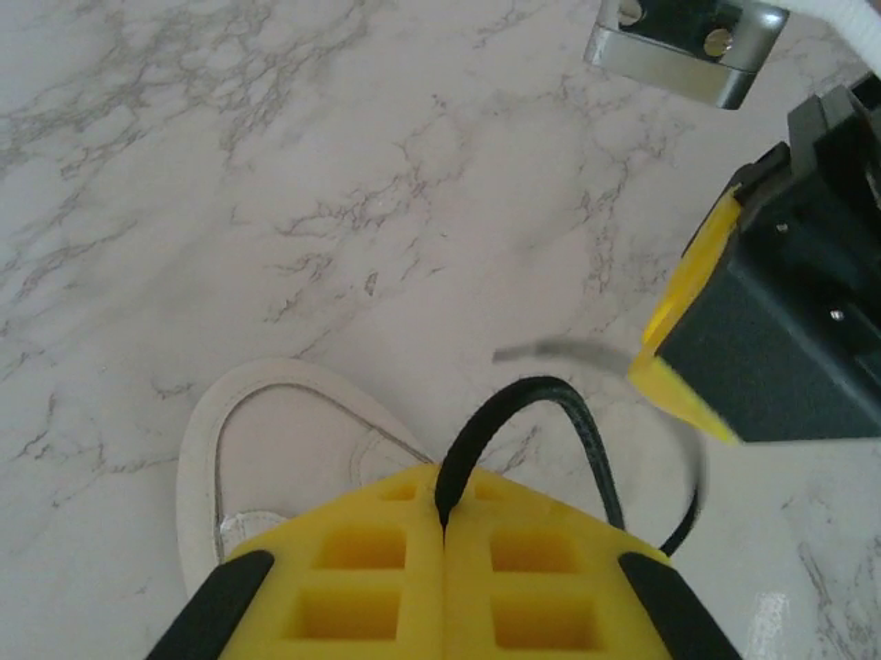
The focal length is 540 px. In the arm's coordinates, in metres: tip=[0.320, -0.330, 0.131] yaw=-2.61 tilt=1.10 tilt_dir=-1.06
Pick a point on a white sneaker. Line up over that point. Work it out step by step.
White sneaker: pixel (285, 436)
Spot straight below the gripper: (444, 495)
Error right in the picture: about -0.049 m
Error up in the picture: about 0.039 m
Picture right, in the arm's axes = (cos(yaw), sin(yaw)) = (cos(-2.61), sin(-2.61)) = (-0.862, -0.507)
Picture up, in the arm's axes = (-sin(yaw), cos(yaw)) = (0.507, -0.862)
Move = error right * picture right + error up * picture up = -0.049 * (-0.862, -0.507) + 0.039 * (0.507, -0.862) = (0.062, -0.009) m
Target = tip + move = (0.320, -0.330) + (0.062, -0.009) = (0.382, -0.339) m
Distance to move = sqrt(0.062^2 + (-0.009)^2) = 0.063 m
Lined up to begin with (within 0.02 m)? 0.063 >= 0.02, so no
